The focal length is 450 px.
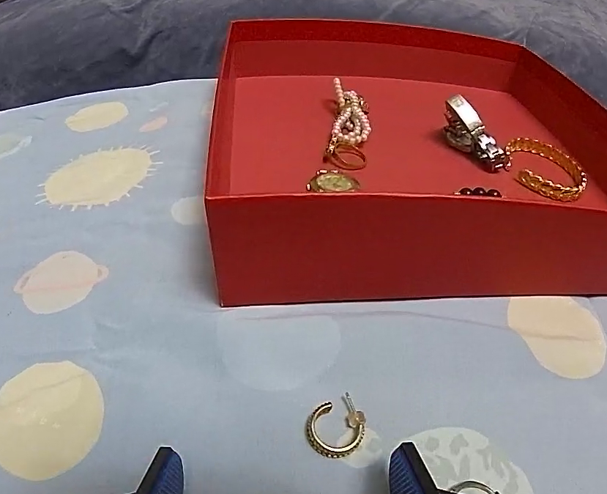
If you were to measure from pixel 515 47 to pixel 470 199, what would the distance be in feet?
0.91

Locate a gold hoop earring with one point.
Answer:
(334, 431)

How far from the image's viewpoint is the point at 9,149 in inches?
10.49

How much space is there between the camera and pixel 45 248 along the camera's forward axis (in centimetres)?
18.8

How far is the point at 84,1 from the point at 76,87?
18.4 cm

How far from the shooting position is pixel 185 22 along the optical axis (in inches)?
27.58

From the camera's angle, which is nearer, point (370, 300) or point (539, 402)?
point (539, 402)

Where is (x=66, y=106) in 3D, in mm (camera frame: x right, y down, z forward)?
(-182, -120, 314)

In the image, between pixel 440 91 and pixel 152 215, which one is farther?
pixel 440 91

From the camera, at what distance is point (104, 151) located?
0.25 meters

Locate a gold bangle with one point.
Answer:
(553, 168)

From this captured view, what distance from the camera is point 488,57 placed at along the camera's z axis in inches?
13.29

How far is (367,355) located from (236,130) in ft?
0.56

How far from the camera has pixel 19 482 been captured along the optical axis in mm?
107

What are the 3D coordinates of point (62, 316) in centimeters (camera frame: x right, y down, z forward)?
(-9.4, 2.4, 15.8)

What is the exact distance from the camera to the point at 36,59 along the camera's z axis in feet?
2.26

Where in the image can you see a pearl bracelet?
(349, 117)

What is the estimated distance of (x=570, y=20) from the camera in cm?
81.5

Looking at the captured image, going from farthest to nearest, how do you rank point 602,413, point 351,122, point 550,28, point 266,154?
point 550,28
point 351,122
point 266,154
point 602,413

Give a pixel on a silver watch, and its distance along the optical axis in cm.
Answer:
[471, 135], 25.3 cm

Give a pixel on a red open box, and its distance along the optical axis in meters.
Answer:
(431, 252), 0.156 meters

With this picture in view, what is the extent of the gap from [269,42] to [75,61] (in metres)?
0.57
